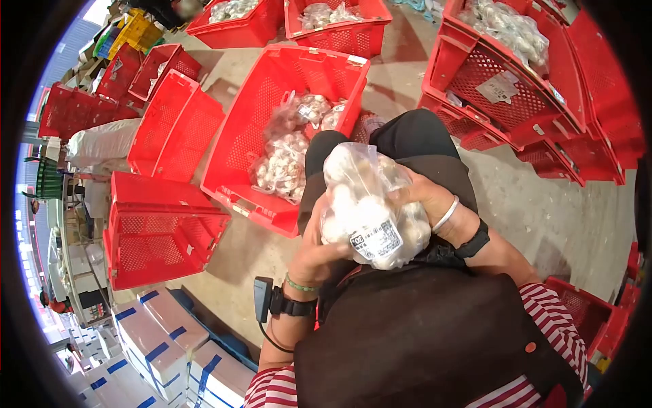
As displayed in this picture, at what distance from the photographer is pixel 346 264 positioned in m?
0.36

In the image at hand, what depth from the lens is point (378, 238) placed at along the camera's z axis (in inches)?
9.46

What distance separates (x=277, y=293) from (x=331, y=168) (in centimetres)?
19.6

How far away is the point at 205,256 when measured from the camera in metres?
0.95

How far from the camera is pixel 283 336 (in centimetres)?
27.6

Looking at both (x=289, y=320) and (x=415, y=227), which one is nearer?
(x=415, y=227)

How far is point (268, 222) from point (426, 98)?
0.71 m

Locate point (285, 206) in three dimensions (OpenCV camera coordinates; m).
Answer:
(-0.193, 0.004, 0.833)

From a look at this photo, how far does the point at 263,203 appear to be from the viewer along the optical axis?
0.75m

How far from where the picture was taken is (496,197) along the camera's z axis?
760 millimetres

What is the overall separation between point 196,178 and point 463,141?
136.3 cm

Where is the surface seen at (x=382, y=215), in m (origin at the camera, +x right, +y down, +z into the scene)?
(0.057, 0.012, 0.242)

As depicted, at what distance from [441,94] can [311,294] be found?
2.087 ft

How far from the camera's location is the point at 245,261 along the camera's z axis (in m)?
0.95

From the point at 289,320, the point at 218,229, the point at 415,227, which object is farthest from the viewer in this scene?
the point at 218,229

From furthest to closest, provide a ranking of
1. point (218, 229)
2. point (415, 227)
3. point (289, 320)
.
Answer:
1. point (218, 229)
2. point (289, 320)
3. point (415, 227)

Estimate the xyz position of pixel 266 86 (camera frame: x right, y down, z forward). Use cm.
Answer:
(-27.4, -48.5, 71.2)

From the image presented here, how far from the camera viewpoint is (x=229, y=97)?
0.96 m

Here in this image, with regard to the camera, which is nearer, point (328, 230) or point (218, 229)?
point (328, 230)

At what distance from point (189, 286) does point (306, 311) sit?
1168mm

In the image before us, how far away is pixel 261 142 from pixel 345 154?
0.73m

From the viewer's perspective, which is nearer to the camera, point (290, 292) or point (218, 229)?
point (290, 292)

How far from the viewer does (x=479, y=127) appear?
0.56 m
